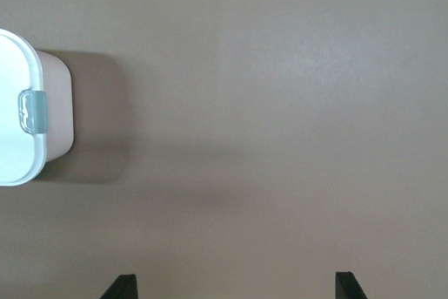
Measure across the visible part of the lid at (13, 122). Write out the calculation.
True size ≈ 23.0 cm
Opposite edges: (13, 34), (13, 185)
Size in pixels = 185 - 34 = 151 px
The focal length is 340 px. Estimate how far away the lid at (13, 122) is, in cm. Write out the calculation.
Depth = focal length × true size / size in pixels = 340 × 23.0 / 151 = 51.8 cm
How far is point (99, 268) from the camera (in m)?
0.717
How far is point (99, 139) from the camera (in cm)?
66.5
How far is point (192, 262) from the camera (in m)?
0.711
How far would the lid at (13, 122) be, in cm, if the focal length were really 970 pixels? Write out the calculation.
Depth = focal length × true size / size in pixels = 970 × 23.0 / 151 = 147.7 cm
